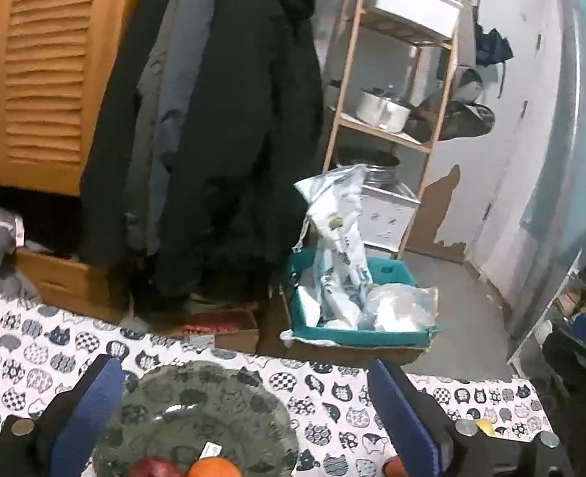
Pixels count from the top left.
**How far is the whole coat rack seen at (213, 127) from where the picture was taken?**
~54.9 centimetres.

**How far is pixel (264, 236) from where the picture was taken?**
~72.6 centimetres.

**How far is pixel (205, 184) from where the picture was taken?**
~56.2 centimetres.

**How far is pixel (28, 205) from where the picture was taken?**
~78.6 centimetres.

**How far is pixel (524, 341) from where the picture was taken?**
~118.8 centimetres.

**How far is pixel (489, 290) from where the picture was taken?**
~177.0 centimetres.

